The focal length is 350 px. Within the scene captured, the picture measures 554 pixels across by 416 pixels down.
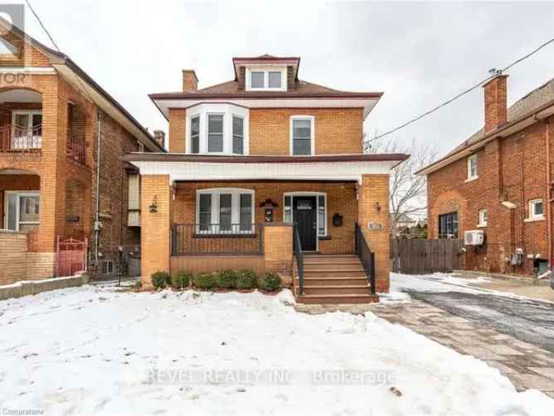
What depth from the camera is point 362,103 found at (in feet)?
42.5

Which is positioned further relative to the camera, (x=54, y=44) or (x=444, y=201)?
(x=444, y=201)

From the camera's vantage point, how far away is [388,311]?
26.0 feet

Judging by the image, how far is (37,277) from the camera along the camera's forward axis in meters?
11.0

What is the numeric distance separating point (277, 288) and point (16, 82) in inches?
438

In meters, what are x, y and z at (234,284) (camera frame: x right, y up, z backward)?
(-1.22, -2.20, -9.89)

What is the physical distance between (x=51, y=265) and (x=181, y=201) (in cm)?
461

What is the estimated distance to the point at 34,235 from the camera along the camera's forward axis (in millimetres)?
11222

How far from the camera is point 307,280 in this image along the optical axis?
31.8ft

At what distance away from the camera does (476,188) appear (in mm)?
17294

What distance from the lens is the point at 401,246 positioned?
1759 centimetres

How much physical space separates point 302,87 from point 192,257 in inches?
329

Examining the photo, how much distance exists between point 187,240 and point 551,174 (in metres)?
13.2

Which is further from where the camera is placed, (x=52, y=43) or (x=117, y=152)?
(x=117, y=152)

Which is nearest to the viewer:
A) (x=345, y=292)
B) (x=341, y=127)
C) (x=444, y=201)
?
(x=345, y=292)

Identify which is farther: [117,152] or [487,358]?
[117,152]

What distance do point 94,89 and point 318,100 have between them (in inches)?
319

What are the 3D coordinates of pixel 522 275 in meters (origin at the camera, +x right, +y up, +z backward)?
(9.73, -2.67, -13.88)

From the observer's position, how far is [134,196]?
54.0 ft

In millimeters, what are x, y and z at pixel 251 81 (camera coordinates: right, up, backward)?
(-1051, 5127, -13975)

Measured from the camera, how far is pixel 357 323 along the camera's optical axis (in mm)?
6364

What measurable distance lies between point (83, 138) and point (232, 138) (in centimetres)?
583

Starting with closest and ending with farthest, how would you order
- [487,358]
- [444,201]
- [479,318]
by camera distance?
[487,358], [479,318], [444,201]
